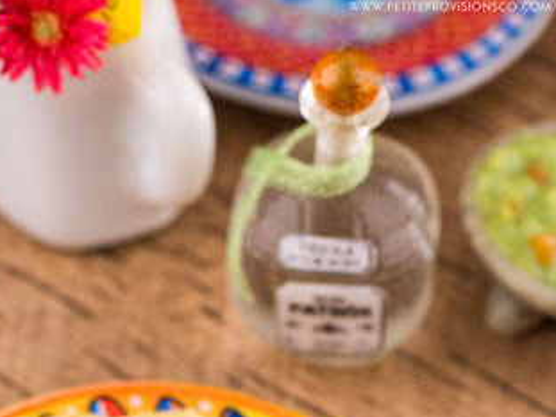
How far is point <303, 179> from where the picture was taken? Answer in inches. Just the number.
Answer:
4.6
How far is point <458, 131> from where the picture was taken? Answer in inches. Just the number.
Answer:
5.4
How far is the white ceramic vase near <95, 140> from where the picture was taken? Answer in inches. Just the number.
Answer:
4.8
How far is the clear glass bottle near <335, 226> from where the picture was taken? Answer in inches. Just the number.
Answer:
4.6
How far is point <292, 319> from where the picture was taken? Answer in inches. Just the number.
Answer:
4.8
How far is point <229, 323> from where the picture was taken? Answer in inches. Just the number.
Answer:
5.0
